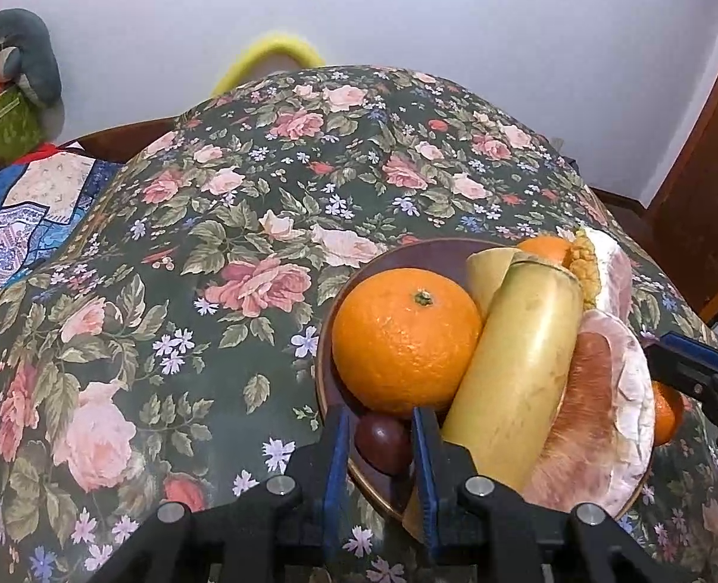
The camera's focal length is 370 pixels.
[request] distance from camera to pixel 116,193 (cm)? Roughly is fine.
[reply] 36 centimetres
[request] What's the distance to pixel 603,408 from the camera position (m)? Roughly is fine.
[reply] 0.10 metres
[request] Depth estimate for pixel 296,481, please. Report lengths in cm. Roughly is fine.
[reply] 7 centimetres
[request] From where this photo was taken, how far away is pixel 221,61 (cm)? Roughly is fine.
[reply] 104 centimetres
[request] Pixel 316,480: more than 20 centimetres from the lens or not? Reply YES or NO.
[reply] NO
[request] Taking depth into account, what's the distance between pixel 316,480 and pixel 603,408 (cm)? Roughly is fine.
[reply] 10 centimetres
